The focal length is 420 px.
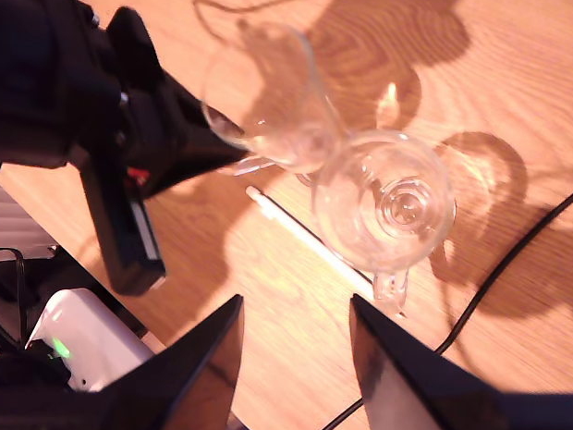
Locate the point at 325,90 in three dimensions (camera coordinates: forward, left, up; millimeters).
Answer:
(309, -29, 92)

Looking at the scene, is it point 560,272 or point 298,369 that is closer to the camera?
point 560,272

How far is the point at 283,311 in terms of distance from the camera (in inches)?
12.65

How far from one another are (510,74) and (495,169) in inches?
2.36

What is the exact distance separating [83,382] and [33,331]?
0.281 ft

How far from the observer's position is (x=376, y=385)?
0.337ft

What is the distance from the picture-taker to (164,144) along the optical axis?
161mm

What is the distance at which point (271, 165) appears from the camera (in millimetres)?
328

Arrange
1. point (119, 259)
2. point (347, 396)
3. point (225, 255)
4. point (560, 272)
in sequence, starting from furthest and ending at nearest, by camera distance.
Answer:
point (225, 255) > point (347, 396) > point (560, 272) > point (119, 259)

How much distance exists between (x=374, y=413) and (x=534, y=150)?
0.218 metres

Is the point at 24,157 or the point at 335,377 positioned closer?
the point at 24,157

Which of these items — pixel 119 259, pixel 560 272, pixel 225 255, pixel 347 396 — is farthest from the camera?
pixel 225 255

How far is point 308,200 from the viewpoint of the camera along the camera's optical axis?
31.5 centimetres

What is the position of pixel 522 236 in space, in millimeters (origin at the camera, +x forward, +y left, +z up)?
(259, -145, -13)

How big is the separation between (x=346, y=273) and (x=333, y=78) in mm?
143

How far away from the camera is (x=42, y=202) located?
437 mm

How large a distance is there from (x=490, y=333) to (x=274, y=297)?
0.151m

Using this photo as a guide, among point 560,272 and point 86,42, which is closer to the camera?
point 86,42

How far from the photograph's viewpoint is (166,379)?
0.082 metres

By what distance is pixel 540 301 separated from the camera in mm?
254

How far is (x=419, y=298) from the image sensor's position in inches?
11.09

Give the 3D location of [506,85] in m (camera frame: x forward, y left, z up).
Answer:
(0.264, -0.138, 0.081)

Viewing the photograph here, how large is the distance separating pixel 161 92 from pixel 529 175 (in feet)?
0.718
